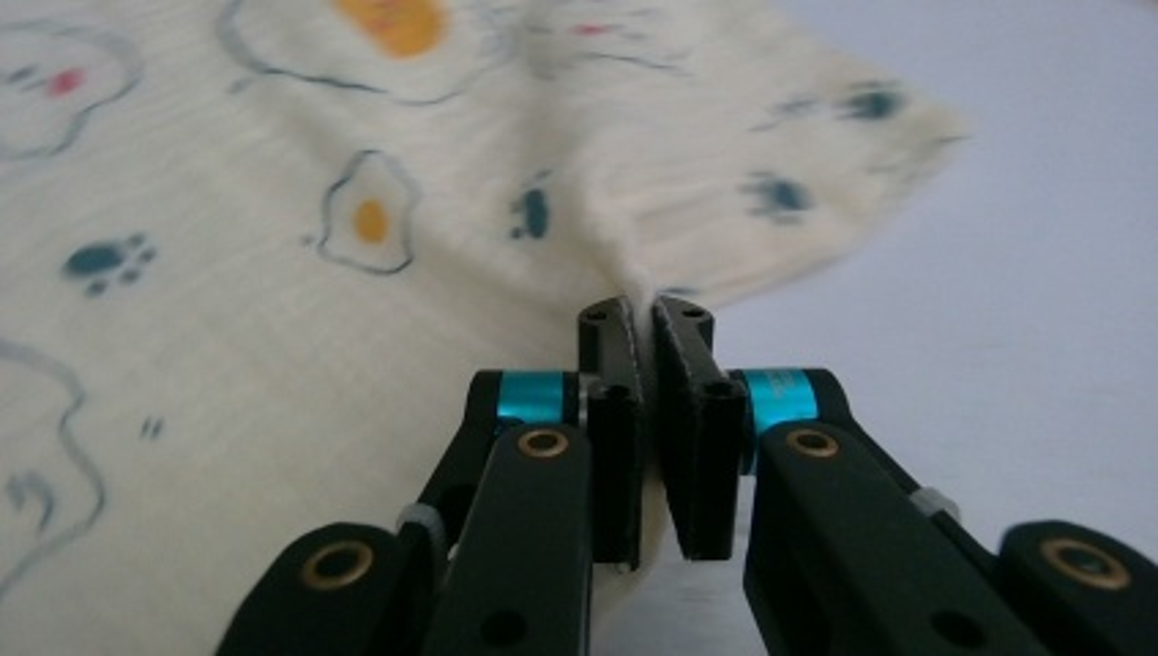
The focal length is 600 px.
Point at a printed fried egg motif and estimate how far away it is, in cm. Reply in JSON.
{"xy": [427, 45], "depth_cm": 19.1}
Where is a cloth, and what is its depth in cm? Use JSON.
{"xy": [334, 189], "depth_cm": 15.6}
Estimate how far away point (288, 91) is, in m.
0.170
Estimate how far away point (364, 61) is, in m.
0.182
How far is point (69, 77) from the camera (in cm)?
15.7
